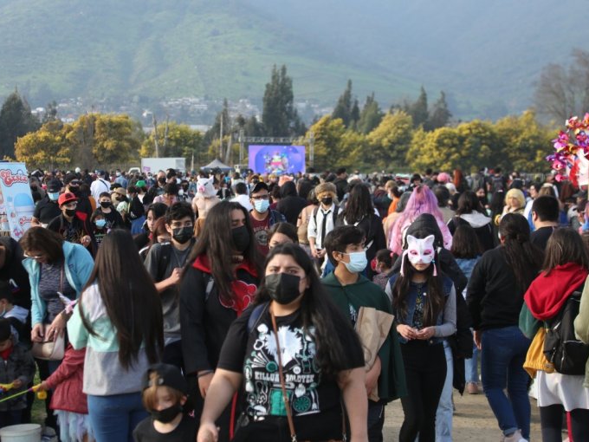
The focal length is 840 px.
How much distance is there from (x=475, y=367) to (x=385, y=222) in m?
2.93

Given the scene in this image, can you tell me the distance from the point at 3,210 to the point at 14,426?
7693mm

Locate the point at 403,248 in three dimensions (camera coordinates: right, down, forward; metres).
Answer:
(0.80, 0.20, 6.20)

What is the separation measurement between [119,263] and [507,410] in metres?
3.41

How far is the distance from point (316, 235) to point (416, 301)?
4.27 metres

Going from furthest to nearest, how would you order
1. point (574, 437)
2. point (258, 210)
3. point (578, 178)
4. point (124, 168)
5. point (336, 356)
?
point (124, 168), point (578, 178), point (258, 210), point (574, 437), point (336, 356)

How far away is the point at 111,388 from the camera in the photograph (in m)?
4.87

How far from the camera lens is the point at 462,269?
8.11 metres

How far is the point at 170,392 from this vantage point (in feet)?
14.2

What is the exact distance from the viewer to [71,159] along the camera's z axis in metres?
77.0

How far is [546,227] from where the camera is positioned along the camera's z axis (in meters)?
7.35

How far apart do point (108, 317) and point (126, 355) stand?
25 centimetres

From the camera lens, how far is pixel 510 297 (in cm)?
652

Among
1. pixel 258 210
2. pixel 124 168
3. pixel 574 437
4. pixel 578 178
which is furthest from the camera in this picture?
pixel 124 168

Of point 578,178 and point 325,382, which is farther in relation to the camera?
point 578,178

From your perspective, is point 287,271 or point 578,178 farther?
point 578,178

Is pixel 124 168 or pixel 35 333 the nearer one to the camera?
pixel 35 333

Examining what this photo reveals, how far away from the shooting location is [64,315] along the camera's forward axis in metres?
6.07

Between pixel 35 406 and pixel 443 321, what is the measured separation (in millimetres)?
4462

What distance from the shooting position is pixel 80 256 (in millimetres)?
6337

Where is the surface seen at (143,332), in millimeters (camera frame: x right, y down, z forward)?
(-878, 647, 4904)

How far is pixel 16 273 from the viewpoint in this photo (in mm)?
6699

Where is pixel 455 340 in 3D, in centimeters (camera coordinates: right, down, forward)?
(116, 86, 610)
